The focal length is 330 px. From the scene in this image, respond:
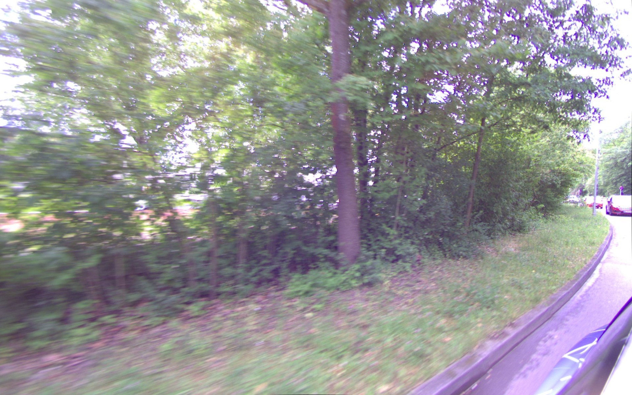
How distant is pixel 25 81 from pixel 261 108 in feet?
7.57

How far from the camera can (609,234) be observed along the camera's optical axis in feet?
37.4

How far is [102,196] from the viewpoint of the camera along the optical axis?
3418 millimetres

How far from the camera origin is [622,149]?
6603 centimetres

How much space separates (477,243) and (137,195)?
26.9 feet

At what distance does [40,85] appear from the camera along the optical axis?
331cm

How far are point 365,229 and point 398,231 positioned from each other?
0.62 meters

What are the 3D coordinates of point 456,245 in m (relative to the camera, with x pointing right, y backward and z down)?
(3.14, -7.10, 1.09)

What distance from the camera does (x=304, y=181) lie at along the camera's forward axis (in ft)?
19.3

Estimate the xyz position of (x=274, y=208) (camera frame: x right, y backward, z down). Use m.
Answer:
(-0.52, -4.53, 0.19)

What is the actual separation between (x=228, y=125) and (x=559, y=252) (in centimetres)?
714

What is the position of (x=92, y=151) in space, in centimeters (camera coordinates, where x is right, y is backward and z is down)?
(-270, -402, -50)

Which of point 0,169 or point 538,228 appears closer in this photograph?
point 0,169

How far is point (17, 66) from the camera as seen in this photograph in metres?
2.96

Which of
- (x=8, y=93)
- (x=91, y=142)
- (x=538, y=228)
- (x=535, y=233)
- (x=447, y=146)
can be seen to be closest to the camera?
(x=8, y=93)

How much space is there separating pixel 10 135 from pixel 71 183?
64 cm

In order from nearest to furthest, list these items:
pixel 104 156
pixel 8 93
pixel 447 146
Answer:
pixel 8 93 → pixel 104 156 → pixel 447 146

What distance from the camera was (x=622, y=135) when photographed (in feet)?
225

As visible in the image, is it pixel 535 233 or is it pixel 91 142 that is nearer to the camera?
pixel 91 142

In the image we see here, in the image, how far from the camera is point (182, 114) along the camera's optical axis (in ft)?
14.6

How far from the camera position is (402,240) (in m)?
6.41

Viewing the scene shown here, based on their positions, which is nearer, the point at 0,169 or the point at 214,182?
the point at 0,169

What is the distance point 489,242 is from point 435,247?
9.15 feet
